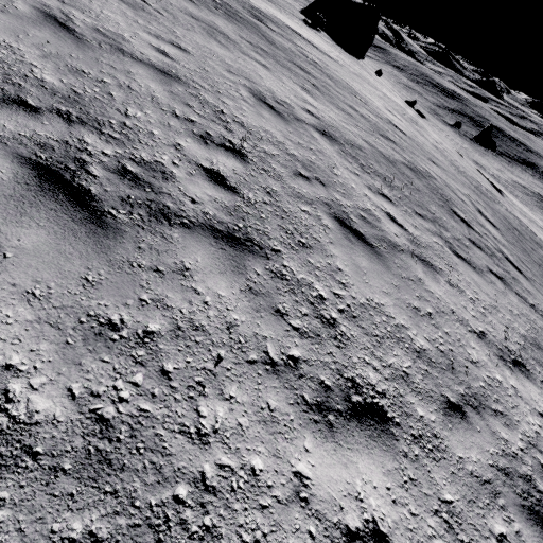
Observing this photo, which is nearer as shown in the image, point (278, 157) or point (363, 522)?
point (363, 522)

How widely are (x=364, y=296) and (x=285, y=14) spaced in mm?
37019

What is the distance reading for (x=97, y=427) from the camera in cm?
206

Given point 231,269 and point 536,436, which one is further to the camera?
point 536,436

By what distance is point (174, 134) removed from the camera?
15.4 feet

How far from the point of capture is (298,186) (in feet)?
18.7

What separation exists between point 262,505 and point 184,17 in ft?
39.7

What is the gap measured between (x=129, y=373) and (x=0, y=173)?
215 centimetres

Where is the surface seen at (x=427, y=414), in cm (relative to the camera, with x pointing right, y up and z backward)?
(162, -147, -367)

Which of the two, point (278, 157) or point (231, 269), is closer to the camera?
point (231, 269)

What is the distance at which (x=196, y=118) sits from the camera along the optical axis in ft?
17.7

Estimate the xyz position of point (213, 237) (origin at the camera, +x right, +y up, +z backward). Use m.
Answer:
(-0.64, 0.39, -3.70)

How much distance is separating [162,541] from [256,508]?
59 centimetres

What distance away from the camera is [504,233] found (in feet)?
44.8

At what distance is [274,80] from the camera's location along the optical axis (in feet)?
32.1

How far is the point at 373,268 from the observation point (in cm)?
514

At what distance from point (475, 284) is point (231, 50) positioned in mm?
9176

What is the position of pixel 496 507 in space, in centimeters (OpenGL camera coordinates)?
(208, -217, -335)

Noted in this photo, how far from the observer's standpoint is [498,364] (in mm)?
5304

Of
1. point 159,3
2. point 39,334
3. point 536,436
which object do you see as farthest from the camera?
point 159,3

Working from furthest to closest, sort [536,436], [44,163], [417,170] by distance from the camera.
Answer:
[417,170]
[536,436]
[44,163]

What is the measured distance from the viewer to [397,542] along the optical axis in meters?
2.58

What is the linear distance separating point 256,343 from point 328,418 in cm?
87
